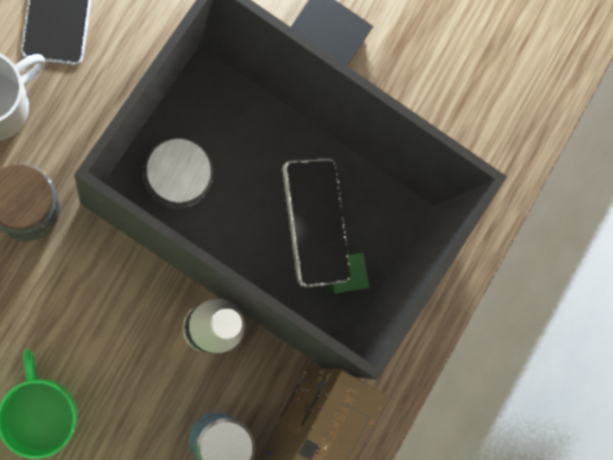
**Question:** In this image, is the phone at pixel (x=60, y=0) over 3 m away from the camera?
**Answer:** No

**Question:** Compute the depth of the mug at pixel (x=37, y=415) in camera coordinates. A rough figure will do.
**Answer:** 1.2 m

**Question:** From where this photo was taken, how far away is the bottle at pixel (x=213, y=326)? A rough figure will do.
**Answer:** 1.1 m

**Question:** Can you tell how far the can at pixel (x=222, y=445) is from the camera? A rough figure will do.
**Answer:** 1.2 m

